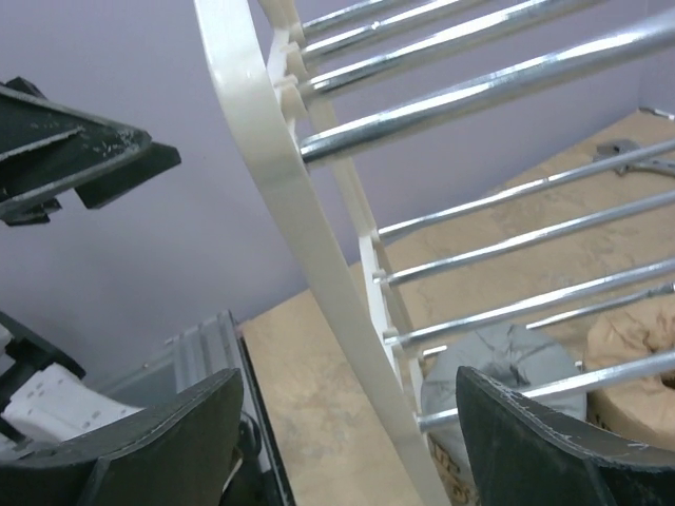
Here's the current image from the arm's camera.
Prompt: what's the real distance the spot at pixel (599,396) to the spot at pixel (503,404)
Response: A string stretched from the spot at pixel (599,396) to the spot at pixel (503,404) would measure 21.0 cm.

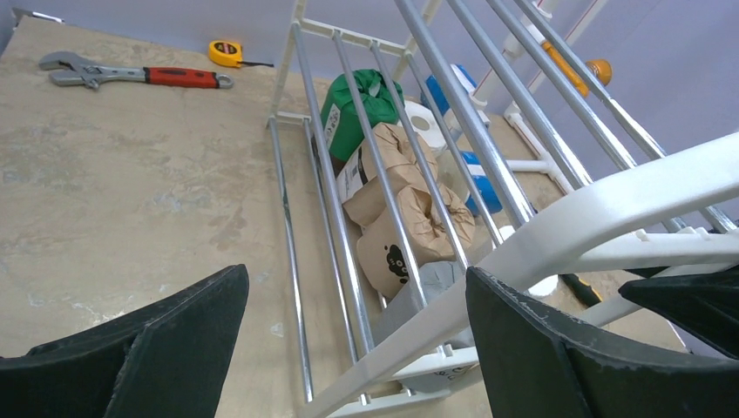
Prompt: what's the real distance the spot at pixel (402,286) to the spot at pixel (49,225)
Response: A string stretched from the spot at pixel (402,286) to the spot at pixel (49,225) would measure 39.7 cm.

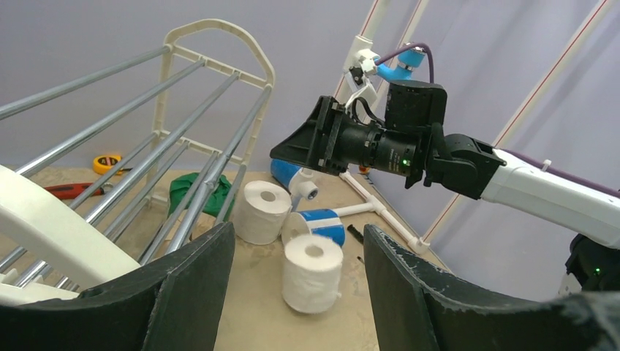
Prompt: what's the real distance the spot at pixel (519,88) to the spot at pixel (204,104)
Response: A string stretched from the spot at pixel (519,88) to the spot at pixel (204,104) would measure 81.3 cm.

